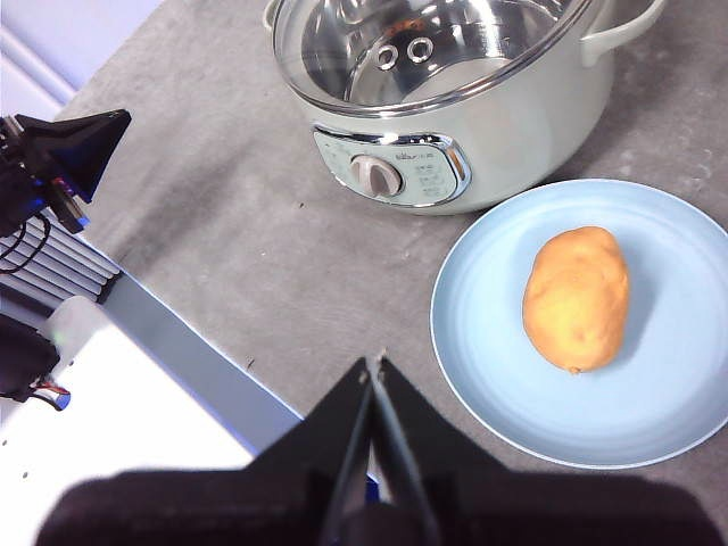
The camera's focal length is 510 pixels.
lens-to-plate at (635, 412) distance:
31.5 cm.
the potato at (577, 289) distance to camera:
30.4 cm.
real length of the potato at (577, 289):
9.0 cm.
